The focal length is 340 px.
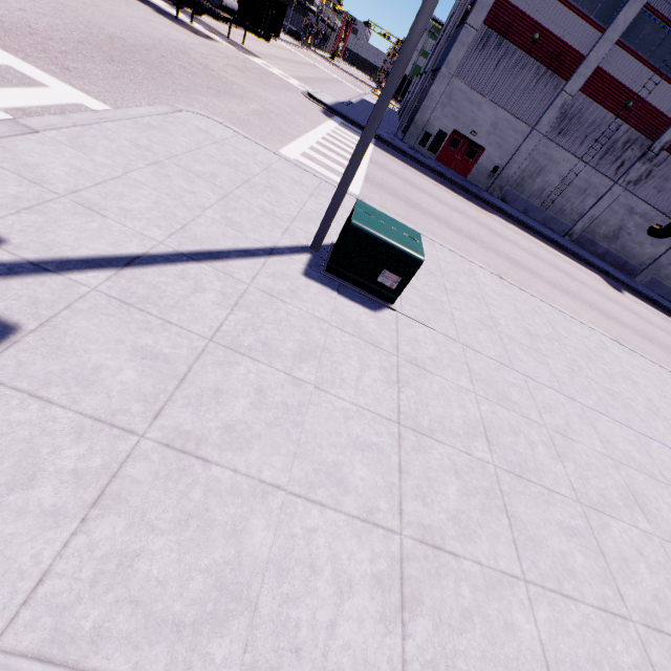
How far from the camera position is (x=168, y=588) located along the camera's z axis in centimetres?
209

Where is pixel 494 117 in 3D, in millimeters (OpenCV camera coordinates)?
(11636, -15937, 24578)

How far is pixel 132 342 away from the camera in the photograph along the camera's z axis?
320 centimetres

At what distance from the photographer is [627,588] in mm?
3807

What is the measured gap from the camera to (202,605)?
2107 millimetres

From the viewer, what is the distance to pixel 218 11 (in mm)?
20188

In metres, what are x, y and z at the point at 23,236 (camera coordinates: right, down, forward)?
(-3.26, -1.04, 3.51)

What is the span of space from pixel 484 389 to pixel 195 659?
4910mm

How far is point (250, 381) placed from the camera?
349cm

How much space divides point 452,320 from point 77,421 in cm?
612

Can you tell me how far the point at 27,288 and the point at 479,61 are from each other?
2971cm

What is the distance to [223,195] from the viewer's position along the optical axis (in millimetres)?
6180

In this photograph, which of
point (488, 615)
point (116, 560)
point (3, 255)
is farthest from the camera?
point (3, 255)

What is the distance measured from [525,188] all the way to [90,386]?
32.3 m

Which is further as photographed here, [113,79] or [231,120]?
[231,120]

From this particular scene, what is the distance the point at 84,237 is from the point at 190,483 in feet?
10.4

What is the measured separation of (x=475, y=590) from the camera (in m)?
2.99

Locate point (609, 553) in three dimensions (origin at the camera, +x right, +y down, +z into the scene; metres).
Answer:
(3.34, 2.65, 4.08)

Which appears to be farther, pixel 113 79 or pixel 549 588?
pixel 113 79

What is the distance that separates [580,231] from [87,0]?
3423cm

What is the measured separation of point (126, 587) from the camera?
201 centimetres

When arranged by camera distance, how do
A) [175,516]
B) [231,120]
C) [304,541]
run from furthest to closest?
1. [231,120]
2. [304,541]
3. [175,516]

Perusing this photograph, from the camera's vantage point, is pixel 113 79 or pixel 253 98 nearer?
pixel 113 79
